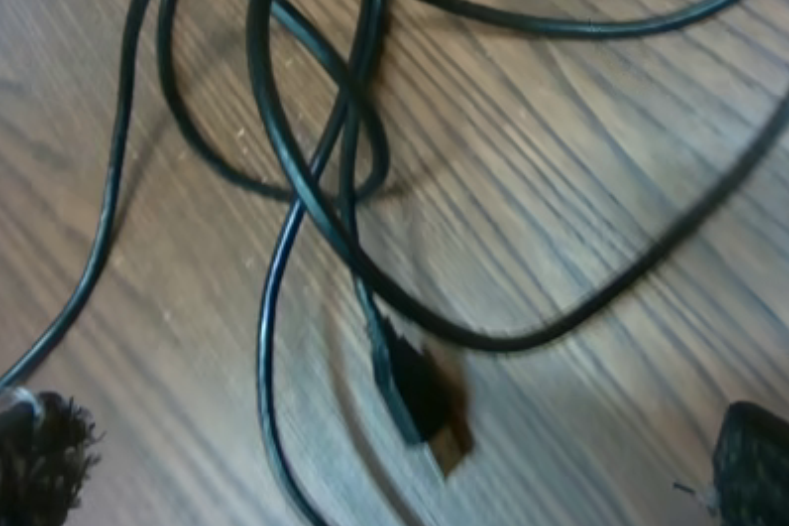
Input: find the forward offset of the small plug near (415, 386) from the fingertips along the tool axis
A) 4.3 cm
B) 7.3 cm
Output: B)
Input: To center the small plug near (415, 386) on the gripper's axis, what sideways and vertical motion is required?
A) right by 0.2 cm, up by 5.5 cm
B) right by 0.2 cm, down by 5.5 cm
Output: B)
